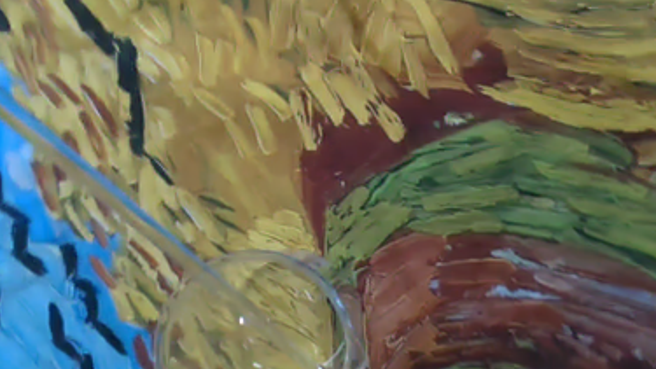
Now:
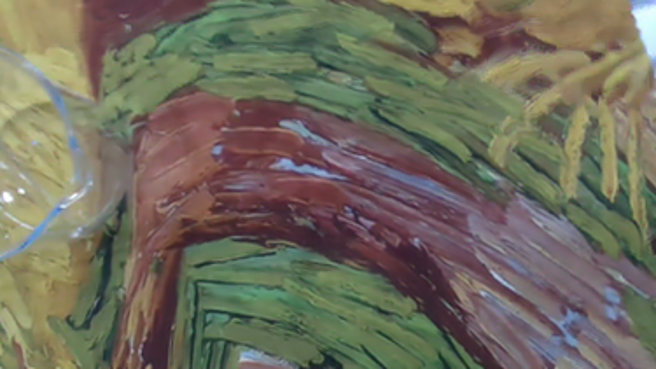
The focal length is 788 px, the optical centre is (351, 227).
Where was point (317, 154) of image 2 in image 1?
[529, 278]
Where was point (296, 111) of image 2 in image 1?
[505, 239]
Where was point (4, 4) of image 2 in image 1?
[234, 177]
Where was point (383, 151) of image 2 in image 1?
[594, 267]
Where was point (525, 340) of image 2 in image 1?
out of view
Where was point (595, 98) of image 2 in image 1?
out of view
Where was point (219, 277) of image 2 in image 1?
out of view
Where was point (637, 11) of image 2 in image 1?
out of view
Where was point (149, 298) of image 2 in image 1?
out of view
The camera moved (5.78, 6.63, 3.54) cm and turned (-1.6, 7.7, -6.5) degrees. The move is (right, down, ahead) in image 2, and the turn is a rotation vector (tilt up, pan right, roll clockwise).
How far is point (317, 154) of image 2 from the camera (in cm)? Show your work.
Same point in image 1: (529, 278)
Lens distortion: small
Without the rotation = (529, 278) rotated by (1.6, -7.7, 6.5) degrees = (415, 269)
Parallax in y = 269 − 154 = 115 px
Pixels from centre = 269 − 227 = 42 px
Depth = (focal length × move down − pixels from centre × move ahead) / parallax = (788 × 6.63 − 42 × 3.54) / 115 = (5224.44 − 148.68) / 115 = 5075.76 / 115 = 44.1 cm
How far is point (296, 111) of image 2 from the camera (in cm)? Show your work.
Same point in image 1: (505, 239)
Lens distortion: small
Without the rotation = (505, 239) rotated by (1.6, -7.7, 6.5) degrees = (396, 228)
Parallax in y = 228 − 111 = 117 px
Pixels from centre = 228 − 227 = 1 px
Depth = (focal length × move down − pixels from centre × move ahead) / parallax = (788 × 6.63 − 1 × 3.54) / 117 = (5224.44 − 3.54) / 117 = 5220.9 / 117 = 44.6 cm
